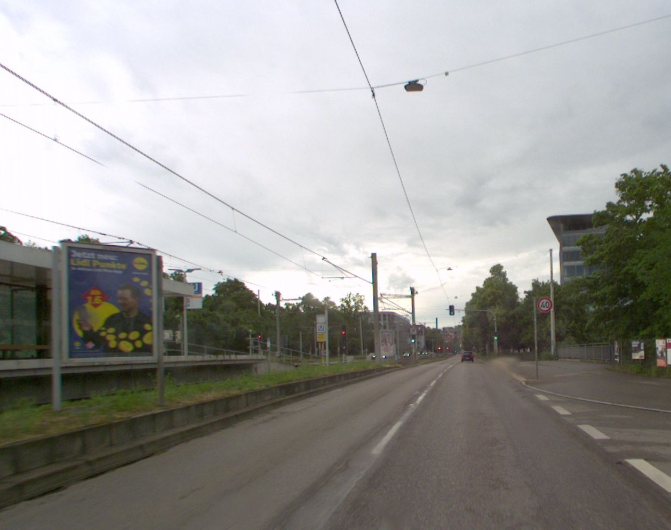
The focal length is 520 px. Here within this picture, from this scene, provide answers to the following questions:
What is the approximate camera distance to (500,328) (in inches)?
2283

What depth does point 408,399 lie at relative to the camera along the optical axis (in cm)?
1393

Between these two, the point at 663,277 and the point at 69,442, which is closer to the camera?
the point at 69,442

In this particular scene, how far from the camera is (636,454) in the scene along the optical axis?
19.6 feet

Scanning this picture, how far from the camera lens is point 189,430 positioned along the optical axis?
9.13 meters

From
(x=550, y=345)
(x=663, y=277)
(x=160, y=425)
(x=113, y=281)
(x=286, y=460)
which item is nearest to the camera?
(x=286, y=460)

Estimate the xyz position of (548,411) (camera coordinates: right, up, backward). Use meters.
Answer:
(4.68, -3.15, -10.44)

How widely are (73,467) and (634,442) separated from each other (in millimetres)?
7430

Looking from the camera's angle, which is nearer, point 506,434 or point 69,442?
point 69,442

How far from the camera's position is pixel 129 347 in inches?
375

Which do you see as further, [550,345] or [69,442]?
[550,345]

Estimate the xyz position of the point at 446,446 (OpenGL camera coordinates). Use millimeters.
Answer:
(1634, -2634, -7239)

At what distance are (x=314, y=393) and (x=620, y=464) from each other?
11.1 metres

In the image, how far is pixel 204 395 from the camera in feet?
36.6

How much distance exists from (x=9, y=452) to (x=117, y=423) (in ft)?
5.79

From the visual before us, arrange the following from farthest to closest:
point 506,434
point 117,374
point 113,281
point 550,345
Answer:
point 550,345 → point 117,374 → point 113,281 → point 506,434

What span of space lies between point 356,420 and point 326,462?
3624 mm

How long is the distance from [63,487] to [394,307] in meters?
49.8

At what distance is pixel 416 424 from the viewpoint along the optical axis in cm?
949

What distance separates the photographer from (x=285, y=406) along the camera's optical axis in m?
13.3

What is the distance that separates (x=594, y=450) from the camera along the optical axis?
6359 mm

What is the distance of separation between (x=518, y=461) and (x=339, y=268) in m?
28.3

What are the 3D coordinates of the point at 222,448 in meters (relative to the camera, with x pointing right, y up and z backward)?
(-1.66, -2.79, -8.26)
